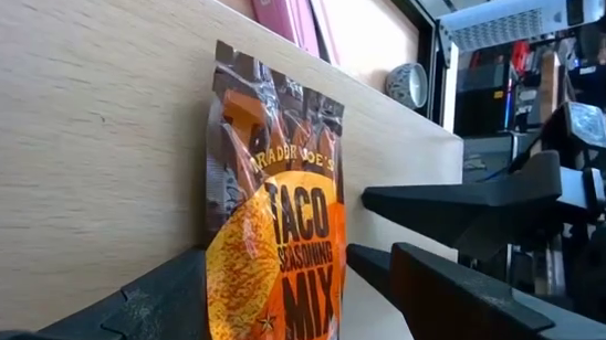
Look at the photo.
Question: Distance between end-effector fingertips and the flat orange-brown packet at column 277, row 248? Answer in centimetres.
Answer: ~0.8 centimetres.

